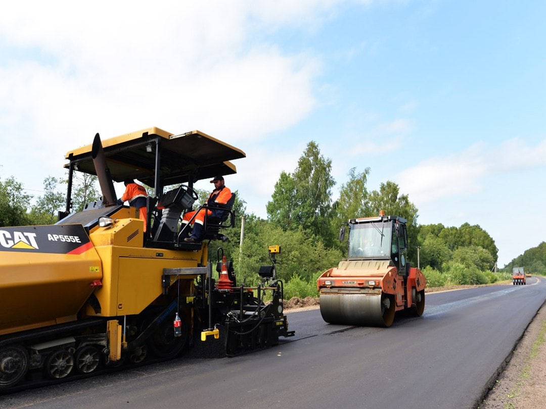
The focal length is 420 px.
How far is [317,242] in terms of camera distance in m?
31.0

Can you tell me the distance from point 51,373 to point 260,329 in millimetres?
3083

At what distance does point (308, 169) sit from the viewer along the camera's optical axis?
1663 inches

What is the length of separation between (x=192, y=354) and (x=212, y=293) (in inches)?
36.0

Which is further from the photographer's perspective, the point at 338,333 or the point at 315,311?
the point at 315,311

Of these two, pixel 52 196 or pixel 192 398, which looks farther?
pixel 52 196

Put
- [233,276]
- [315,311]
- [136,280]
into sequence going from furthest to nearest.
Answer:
[315,311], [233,276], [136,280]

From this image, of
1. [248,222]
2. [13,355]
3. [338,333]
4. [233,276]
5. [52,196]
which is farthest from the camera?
[248,222]

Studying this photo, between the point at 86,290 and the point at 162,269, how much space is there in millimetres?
1012

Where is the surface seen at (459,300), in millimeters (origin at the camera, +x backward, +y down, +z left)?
(-18031, 4067, -7931)

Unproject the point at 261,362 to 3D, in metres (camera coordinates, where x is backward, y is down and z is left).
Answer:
(-5.71, 2.13, 0.15)

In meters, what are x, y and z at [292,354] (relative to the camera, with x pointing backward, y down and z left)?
(-6.27, 2.22, -0.29)

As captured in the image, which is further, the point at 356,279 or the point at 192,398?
the point at 356,279

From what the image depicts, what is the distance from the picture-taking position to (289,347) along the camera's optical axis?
269 inches

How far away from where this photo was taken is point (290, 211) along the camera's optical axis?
135 feet

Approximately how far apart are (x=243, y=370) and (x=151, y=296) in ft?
4.80

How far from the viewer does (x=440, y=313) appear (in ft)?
40.7

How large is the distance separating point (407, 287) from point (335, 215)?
32.4 m

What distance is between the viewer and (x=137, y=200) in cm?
577

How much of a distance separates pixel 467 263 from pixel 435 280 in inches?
1041

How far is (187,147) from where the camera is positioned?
232 inches

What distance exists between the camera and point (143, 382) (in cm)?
461

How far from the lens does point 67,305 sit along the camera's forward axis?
14.8 feet
